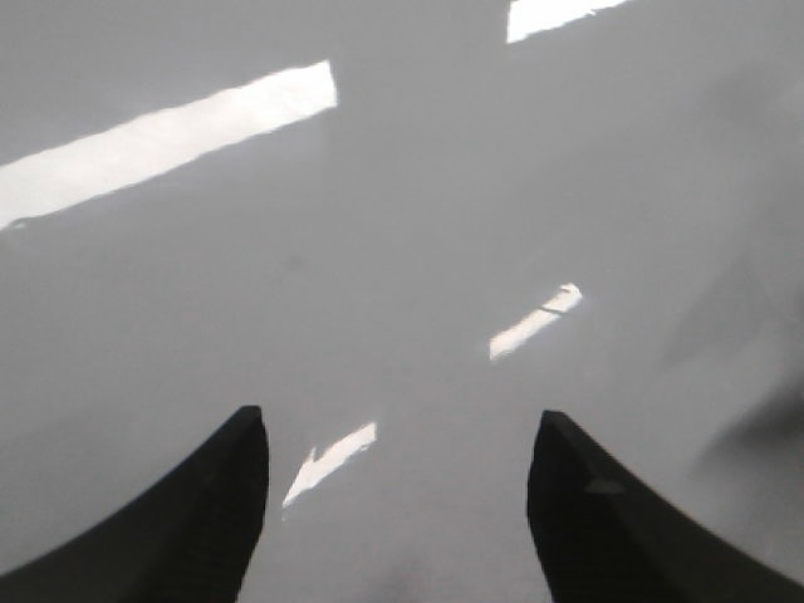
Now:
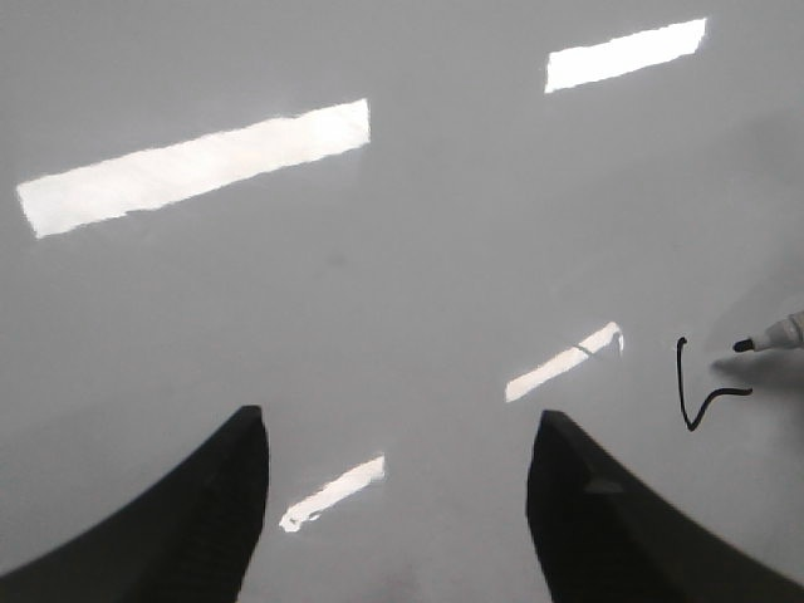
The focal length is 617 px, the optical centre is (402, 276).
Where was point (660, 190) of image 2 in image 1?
[626, 142]
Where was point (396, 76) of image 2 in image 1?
[351, 38]
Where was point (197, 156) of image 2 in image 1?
[145, 138]
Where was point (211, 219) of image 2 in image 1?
[166, 205]
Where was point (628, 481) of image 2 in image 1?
on the gripper
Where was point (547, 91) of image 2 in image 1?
[508, 45]
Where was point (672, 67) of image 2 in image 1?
[634, 13]
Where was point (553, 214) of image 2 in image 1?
[521, 174]
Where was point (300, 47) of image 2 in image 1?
[247, 12]
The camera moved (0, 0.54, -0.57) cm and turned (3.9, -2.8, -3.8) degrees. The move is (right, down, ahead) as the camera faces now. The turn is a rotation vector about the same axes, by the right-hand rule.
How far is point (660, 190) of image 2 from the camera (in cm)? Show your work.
Same point in image 1: (626, 142)
Lens distortion: small
Without the rotation = (626, 142) rotated by (-3.9, 2.8, 3.8) degrees = (665, 199)
Shift in y = 199 − 190 = 9 px, too small to triangulate
Estimated depth ≈ 28.5 cm
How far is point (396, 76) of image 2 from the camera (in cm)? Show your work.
Same point in image 1: (351, 38)
Lens distortion: small
Without the rotation = (351, 38) rotated by (-3.9, 2.8, 3.8) degrees = (396, 84)
Shift in y = 84 − 76 = 8 px, too small to triangulate
Estimated depth ≈ 23.8 cm
